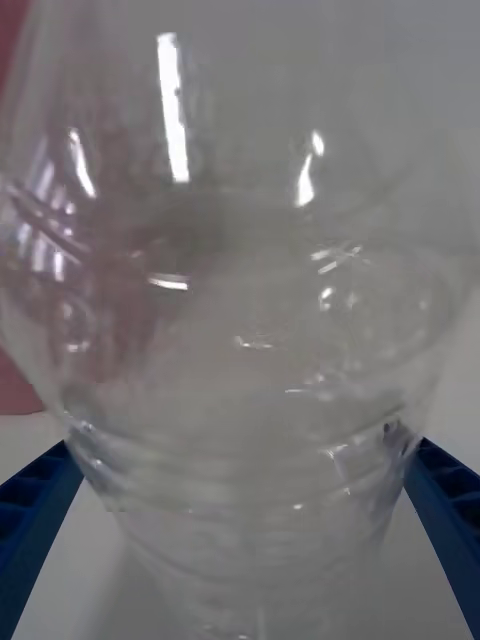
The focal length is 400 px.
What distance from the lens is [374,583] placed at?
15.4 cm

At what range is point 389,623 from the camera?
144mm

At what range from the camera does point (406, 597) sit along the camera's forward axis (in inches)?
5.88

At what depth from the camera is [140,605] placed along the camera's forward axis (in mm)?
154

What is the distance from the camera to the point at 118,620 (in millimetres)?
151

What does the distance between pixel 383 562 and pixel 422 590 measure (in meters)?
0.016

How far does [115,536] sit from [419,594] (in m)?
0.127

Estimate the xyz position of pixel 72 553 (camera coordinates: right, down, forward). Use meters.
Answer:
(-0.072, 0.102, 0.171)

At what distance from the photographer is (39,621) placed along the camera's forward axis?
15.3cm

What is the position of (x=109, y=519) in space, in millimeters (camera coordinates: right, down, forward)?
(-58, 90, 178)

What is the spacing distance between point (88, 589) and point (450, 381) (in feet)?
0.693

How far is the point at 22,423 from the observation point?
0.229 metres

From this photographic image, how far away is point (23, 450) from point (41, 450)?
11mm

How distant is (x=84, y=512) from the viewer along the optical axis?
0.182 metres

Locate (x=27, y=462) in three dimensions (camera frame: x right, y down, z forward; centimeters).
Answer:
(-11.1, 7.5, 20.8)

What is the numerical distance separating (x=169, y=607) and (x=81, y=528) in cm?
5.4

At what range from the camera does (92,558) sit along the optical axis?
169 mm
